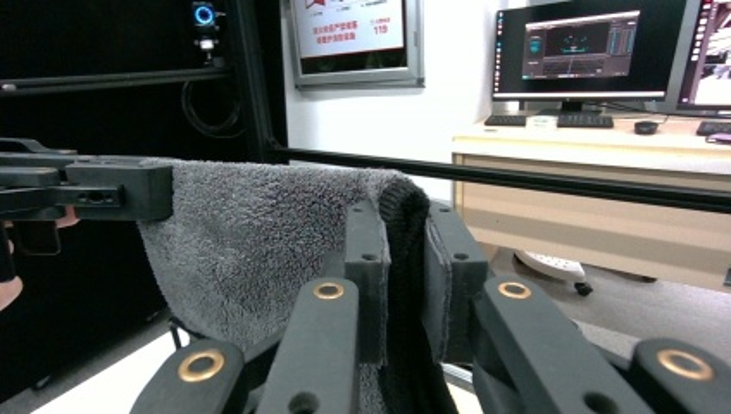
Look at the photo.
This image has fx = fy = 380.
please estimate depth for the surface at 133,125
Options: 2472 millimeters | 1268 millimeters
1268 millimeters
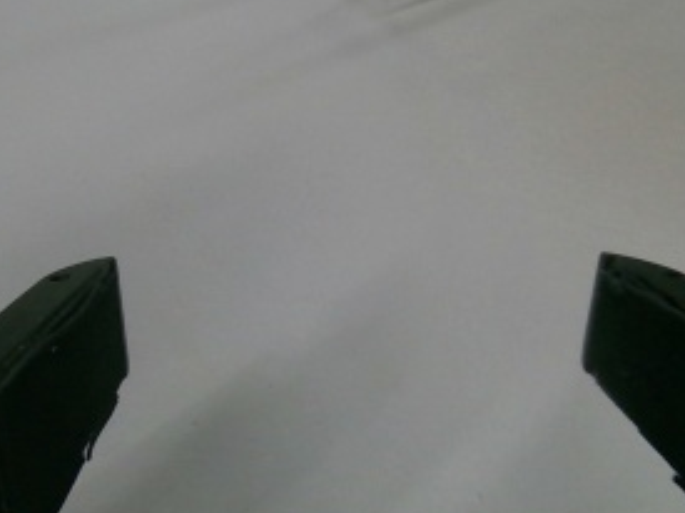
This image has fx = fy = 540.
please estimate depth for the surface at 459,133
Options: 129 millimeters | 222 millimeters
222 millimeters
